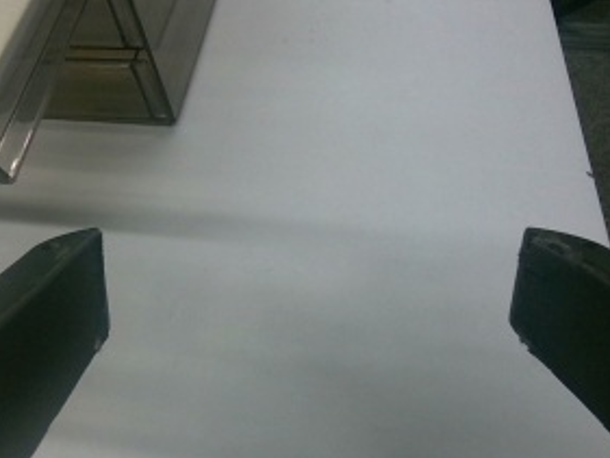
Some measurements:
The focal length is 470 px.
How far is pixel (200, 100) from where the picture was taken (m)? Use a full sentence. From the viewpoint of this photo, pixel (200, 100) is 0.200 m away.
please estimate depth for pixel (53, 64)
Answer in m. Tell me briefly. The distance between the lens and pixel (53, 64) is 0.111 m.
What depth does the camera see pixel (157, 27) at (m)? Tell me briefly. The distance from the camera to pixel (157, 27) is 0.162 m.
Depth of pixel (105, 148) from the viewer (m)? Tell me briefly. The camera depth at pixel (105, 148) is 0.189 m.
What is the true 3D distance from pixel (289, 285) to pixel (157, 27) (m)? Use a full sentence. Measured in 3D, the distance from pixel (289, 285) to pixel (157, 27) is 0.102 m.
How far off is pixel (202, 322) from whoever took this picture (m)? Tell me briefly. The camera sees pixel (202, 322) at a depth of 0.152 m.
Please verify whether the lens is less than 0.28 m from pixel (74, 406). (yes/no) yes
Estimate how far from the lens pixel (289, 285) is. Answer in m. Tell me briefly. The distance between the lens and pixel (289, 285) is 0.158 m.
